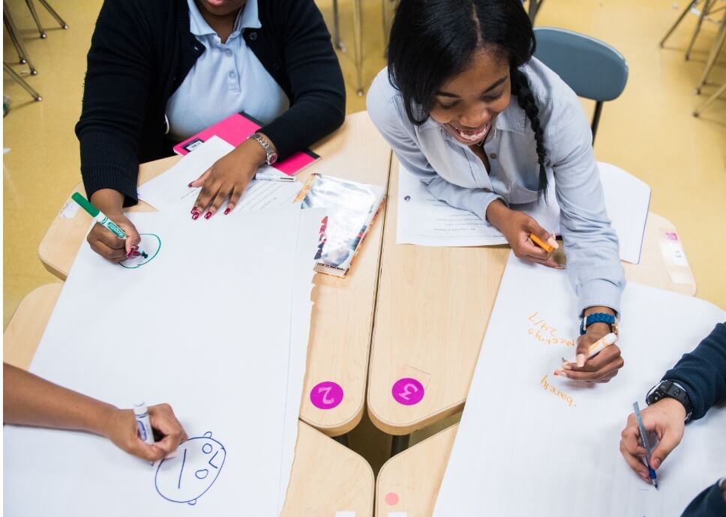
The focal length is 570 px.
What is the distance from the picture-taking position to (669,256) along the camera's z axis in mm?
1112

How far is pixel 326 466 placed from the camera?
32.7 inches

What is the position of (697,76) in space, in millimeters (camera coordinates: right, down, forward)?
(1736, -943, 2973)

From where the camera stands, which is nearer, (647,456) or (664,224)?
(647,456)

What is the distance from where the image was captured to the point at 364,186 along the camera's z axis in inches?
49.0

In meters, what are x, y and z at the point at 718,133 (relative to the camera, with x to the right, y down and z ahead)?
(1.65, -0.58, 2.66)

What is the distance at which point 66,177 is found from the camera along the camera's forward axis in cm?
253

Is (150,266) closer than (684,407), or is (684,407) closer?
(684,407)

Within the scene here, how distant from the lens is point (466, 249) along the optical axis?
44.4 inches

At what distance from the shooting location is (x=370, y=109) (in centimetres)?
120

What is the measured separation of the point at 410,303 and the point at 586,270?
31 cm

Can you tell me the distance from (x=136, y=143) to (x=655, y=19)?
128 inches

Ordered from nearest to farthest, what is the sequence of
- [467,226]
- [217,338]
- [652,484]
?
1. [652,484]
2. [217,338]
3. [467,226]

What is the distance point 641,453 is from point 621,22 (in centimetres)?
325

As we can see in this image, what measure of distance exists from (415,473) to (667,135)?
2432 mm

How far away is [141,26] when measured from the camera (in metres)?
1.32

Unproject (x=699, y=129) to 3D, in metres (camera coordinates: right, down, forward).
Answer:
(1.57, -0.61, 2.68)

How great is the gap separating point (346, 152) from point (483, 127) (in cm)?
42

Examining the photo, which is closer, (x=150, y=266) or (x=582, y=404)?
(x=582, y=404)

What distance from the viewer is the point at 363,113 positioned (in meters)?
1.46

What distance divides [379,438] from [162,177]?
0.89 meters

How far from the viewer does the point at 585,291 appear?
981mm

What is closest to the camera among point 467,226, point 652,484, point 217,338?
point 652,484
